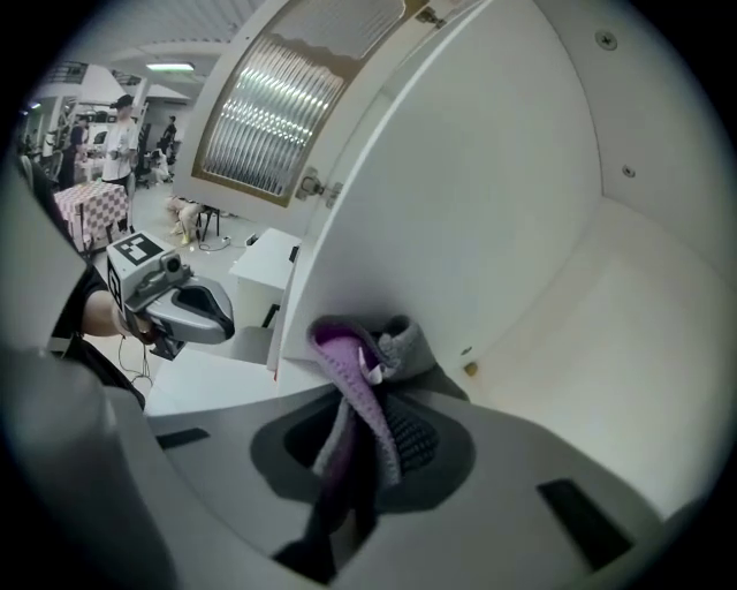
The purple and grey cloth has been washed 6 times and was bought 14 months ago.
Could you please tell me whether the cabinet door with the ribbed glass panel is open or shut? It is open.
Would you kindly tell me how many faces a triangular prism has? Five faces.
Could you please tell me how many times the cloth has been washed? The cloth has been washed 6 times.
For this photo, is the spot near x=469, y=369 or the point at x=400, y=294 closer to the camera? The point at x=400, y=294.
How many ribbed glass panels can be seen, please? Just one.
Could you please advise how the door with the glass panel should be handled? Please move it gently by its frame, so that the glass isn't knocked or strained.
